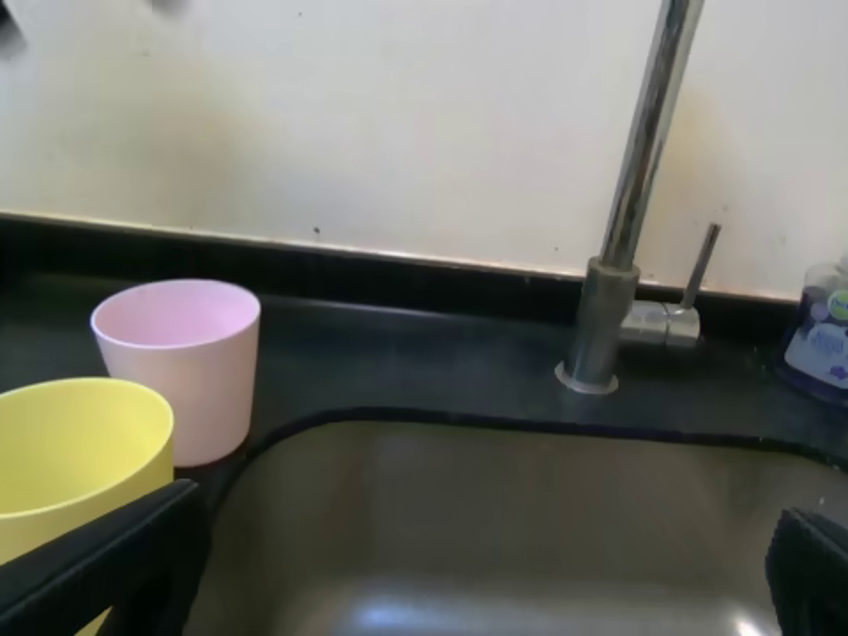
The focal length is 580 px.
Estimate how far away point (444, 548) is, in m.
0.413
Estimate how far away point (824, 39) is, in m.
0.425
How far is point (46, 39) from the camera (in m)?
0.407
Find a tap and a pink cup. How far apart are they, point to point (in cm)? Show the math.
Tap: at (610, 311), depth ≈ 39.0 cm
Pink cup: at (175, 327), depth ≈ 31.7 cm
Offset across the image ≈ 25.4 cm
Depth offset = 39.0 - 31.7 = 7.3 cm
Straight-line distance = √(offset across the image² + depth offset²) = √(25.4² + 7.3²) = 26.4 cm
